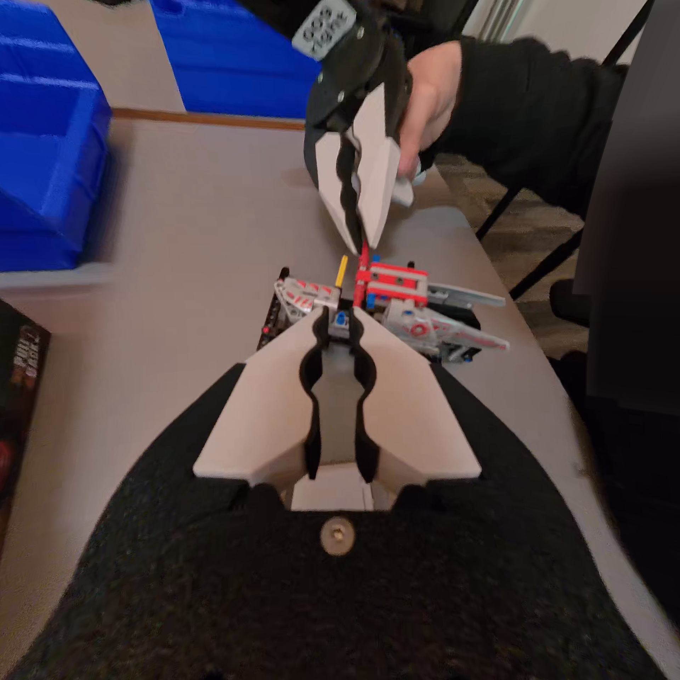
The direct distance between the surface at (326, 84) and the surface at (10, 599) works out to 38 centimeters.
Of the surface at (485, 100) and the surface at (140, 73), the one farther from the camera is the surface at (140, 73).
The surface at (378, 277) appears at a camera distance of 18 centimeters.
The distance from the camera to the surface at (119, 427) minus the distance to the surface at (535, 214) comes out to -160 centimeters.
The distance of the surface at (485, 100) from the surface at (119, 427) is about 39 centimeters.
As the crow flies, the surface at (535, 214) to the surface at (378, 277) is 215 centimeters.
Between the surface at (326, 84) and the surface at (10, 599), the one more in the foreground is the surface at (10, 599).
